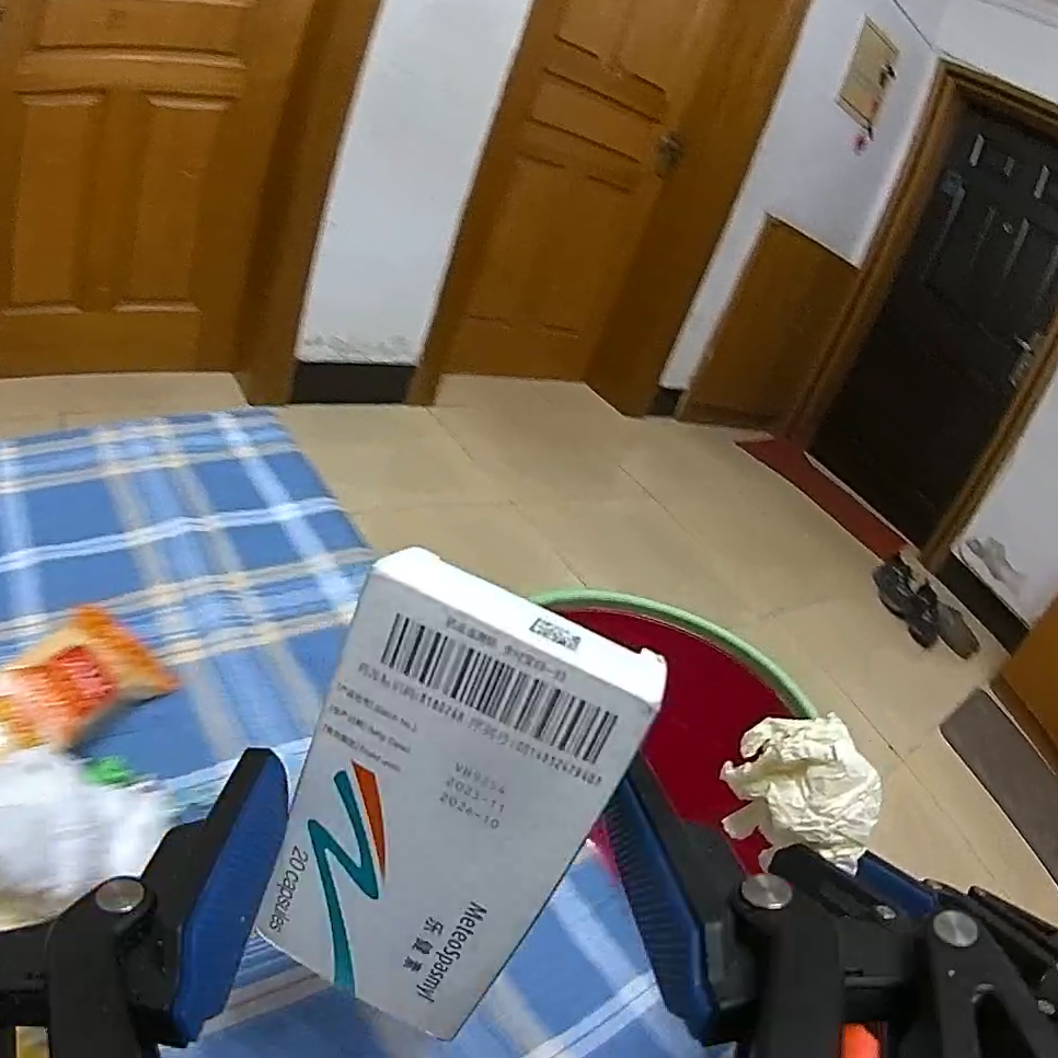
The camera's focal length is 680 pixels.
I need the actual distance from the medicine box at (461, 797) to the doors at (122, 118), not the on-screen one. (in inches) No need to be exact.
~67 in.

How much is the width of the medicine box? (in inches) No need to be exact.
~2 in.

How far from the camera would you say the doors is? (in inches) No need to be exact.
~44 in.

